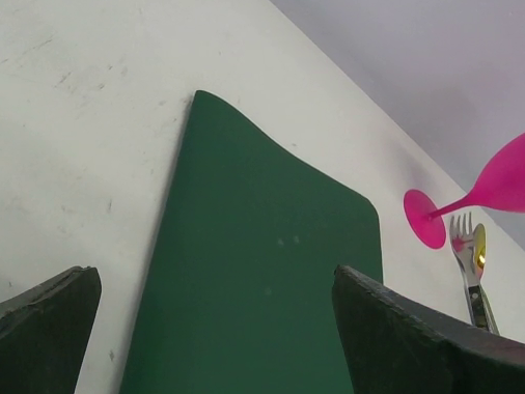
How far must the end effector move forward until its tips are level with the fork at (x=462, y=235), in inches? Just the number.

8.7

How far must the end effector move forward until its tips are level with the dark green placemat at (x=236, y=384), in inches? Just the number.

0.2

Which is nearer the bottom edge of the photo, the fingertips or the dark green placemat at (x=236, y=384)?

the dark green placemat at (x=236, y=384)

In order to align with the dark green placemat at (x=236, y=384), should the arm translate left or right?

right

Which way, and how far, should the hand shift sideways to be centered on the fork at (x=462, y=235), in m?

right: 0.295

